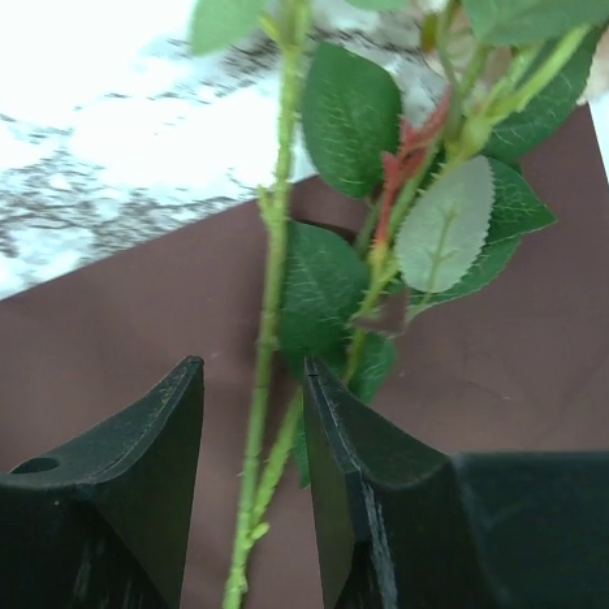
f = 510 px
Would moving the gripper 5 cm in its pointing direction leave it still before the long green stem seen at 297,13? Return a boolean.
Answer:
True
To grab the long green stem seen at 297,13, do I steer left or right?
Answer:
Right
